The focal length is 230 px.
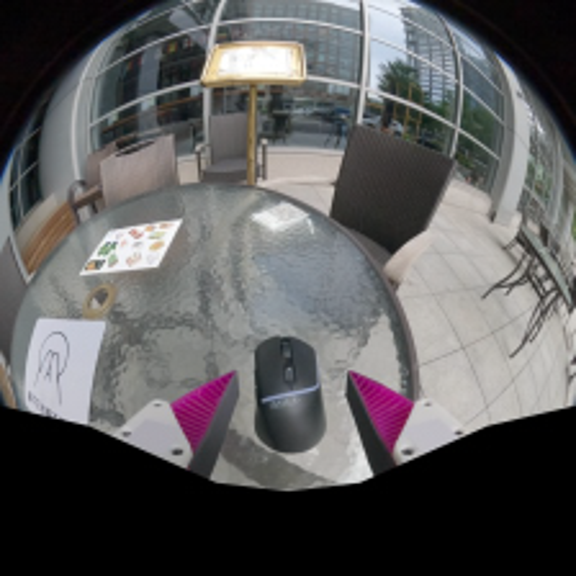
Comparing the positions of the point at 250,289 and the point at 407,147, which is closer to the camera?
the point at 250,289

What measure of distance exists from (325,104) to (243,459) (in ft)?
10.380

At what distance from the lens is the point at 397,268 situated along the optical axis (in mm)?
500

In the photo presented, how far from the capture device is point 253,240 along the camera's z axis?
0.377 meters

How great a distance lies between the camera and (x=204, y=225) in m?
0.411

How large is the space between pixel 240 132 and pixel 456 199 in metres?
3.615

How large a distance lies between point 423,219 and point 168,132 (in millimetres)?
2863

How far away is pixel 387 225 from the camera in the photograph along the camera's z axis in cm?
90.6

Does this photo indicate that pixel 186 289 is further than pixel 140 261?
No

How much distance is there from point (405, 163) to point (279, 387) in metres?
0.963

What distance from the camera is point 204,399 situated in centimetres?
10.8

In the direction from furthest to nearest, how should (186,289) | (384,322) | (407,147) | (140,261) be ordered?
(407,147), (140,261), (186,289), (384,322)

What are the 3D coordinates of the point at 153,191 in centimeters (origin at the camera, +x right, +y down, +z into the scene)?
(-41.9, -29.6, 55.6)

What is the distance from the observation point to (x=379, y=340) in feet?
0.829

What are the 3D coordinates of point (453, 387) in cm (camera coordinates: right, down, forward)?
(92.9, 56.1, 90.2)

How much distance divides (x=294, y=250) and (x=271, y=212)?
0.458 feet

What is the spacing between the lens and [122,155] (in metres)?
0.836

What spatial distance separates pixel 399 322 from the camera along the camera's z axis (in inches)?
10.64

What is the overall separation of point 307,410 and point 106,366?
244mm

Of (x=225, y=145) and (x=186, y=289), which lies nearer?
(x=186, y=289)

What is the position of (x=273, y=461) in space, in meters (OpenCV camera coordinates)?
(-0.013, 0.156, 0.156)

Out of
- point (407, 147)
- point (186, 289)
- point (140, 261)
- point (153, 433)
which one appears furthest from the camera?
point (407, 147)

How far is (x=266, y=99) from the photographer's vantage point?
6.620 ft
